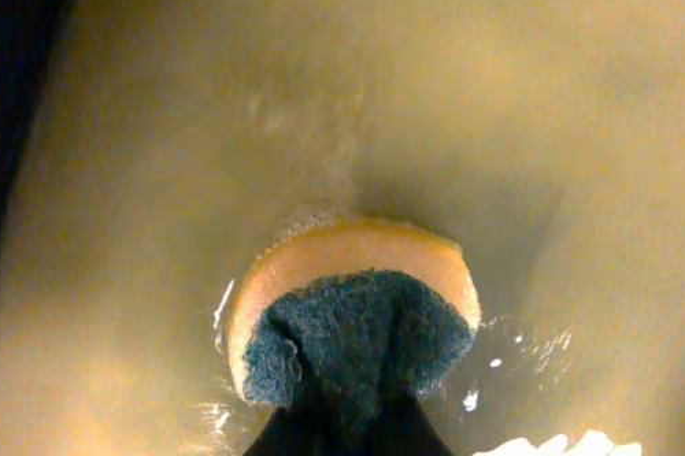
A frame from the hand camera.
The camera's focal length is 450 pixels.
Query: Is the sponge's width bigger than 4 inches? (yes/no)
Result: no
